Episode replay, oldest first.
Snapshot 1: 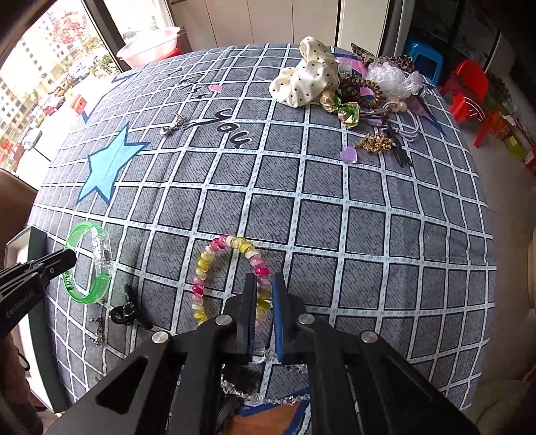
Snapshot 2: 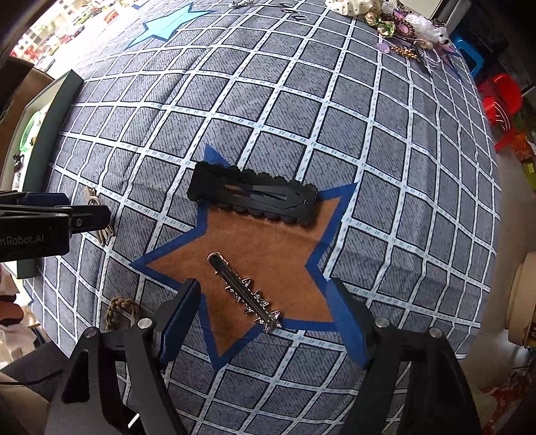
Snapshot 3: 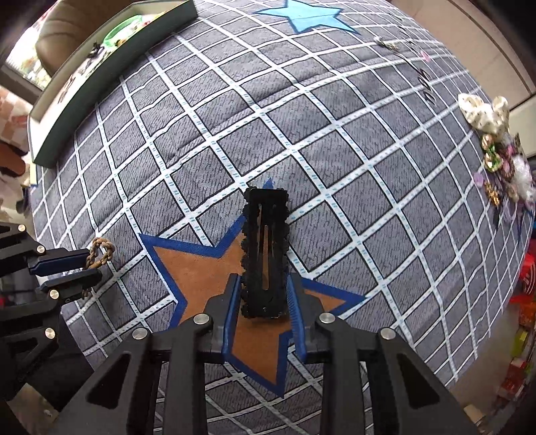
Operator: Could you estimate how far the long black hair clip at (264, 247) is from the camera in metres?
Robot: 0.123 meters
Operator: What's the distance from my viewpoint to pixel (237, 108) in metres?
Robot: 0.133 meters
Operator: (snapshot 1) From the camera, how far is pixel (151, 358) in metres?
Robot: 0.049 meters
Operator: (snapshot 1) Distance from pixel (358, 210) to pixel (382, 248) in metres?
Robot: 0.037 meters
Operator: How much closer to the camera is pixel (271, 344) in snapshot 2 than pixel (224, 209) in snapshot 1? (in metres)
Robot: 0.042 meters
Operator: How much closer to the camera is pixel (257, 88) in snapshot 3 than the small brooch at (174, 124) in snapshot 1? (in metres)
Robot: 0.076 meters
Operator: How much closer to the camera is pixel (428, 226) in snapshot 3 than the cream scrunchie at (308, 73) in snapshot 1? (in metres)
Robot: 0.036 meters
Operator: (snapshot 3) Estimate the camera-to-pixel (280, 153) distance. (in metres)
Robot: 0.130 meters
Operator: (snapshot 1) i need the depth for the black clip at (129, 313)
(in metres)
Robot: 0.131 meters
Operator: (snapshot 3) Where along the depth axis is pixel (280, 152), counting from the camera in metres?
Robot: 0.130 meters
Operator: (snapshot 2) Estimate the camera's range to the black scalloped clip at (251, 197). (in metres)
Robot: 0.128 meters
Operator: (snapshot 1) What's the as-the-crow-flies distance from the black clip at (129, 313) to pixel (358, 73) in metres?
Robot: 0.395 meters
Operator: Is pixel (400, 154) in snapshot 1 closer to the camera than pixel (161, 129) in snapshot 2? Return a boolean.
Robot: false
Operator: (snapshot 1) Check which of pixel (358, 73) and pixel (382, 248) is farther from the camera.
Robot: pixel (358, 73)
